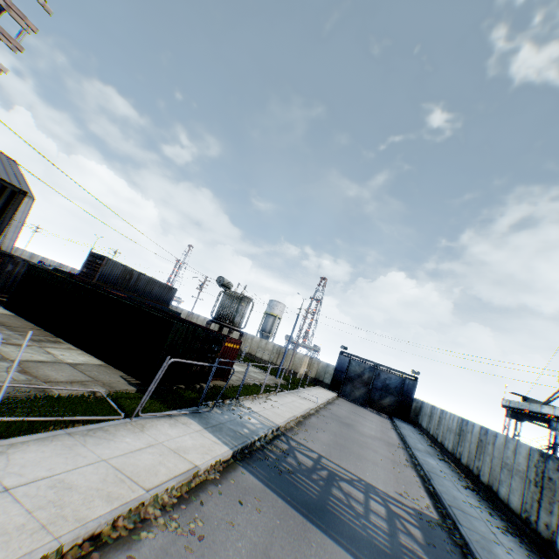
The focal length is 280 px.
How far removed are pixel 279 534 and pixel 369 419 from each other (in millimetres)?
25940

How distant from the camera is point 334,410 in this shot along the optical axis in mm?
26141

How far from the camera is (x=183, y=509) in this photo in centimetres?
598

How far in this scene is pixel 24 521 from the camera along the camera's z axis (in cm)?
418

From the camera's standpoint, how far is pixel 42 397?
8.18 m

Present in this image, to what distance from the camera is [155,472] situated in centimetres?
653

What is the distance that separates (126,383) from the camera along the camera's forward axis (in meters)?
11.9

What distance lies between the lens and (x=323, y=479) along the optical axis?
400 inches

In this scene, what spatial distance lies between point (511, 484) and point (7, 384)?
1936cm

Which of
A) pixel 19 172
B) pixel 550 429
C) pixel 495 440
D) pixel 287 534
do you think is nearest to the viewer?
pixel 287 534

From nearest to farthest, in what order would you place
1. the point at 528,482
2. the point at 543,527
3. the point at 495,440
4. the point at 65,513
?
1. the point at 65,513
2. the point at 543,527
3. the point at 528,482
4. the point at 495,440

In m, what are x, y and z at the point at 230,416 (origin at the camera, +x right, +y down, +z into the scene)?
(-2.23, 6.17, 12.62)

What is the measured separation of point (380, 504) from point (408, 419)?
108ft

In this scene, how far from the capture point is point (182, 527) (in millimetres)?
5473

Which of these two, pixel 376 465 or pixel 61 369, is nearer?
pixel 61 369

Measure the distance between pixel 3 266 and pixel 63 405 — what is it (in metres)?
17.9

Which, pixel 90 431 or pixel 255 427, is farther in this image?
pixel 255 427

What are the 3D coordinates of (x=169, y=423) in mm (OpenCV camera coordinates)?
(-3732, 4892, 9516)

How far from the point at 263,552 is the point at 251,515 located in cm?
106

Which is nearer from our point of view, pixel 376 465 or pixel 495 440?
pixel 376 465

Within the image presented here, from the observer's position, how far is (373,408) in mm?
39281

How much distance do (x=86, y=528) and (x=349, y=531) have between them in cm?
644

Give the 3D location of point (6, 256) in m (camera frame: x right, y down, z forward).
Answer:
(-19.41, -1.65, 19.88)
